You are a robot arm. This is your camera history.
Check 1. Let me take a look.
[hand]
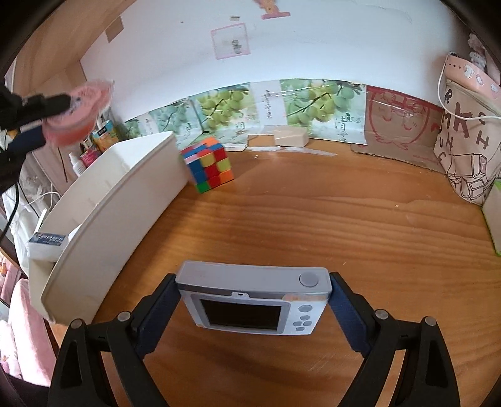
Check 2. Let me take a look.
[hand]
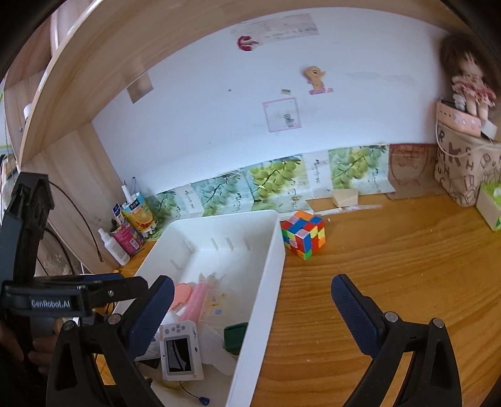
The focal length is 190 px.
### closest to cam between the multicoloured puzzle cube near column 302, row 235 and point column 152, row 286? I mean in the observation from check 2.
That would be point column 152, row 286.

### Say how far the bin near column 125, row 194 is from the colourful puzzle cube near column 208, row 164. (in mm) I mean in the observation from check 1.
roughly 113 millimeters

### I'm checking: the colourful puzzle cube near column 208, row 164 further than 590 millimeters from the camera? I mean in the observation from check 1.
nope

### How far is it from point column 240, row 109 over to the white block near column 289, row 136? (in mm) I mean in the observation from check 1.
I'd say 148 millimeters.

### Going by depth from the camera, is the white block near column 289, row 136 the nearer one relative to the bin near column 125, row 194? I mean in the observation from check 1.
nope

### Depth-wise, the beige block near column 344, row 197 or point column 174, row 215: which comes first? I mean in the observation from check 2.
Pretty sure it's the beige block near column 344, row 197.

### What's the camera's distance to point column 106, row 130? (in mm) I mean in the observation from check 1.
429 millimeters or so.

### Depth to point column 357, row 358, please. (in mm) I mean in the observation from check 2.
That's 168 millimeters.

